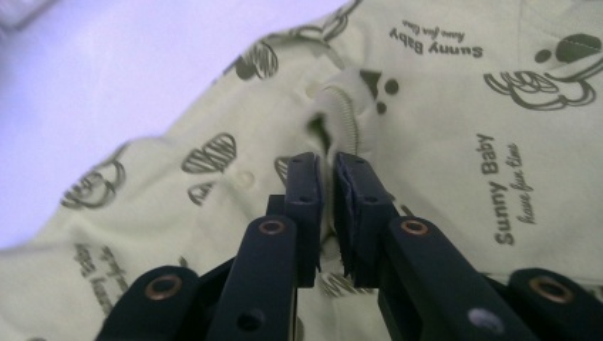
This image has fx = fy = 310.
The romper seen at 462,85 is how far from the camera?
15.0 centimetres
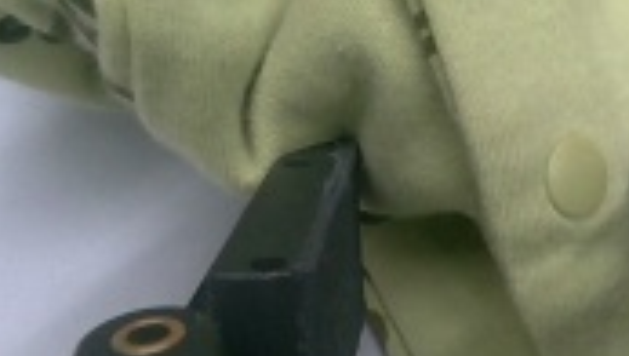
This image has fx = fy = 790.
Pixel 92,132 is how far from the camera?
12.1 centimetres
